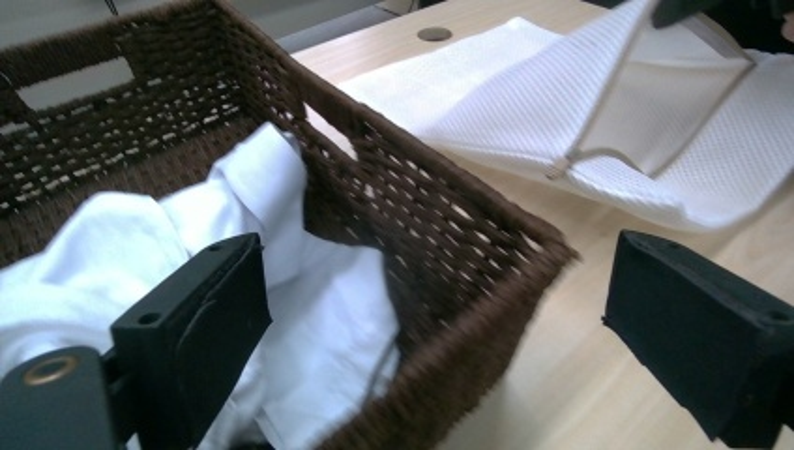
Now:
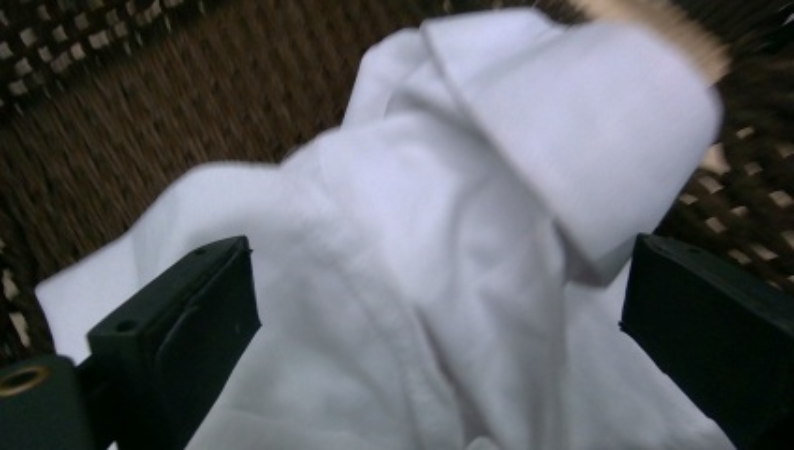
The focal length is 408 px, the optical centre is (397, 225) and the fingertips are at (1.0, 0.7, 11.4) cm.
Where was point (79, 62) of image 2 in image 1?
[65, 183]
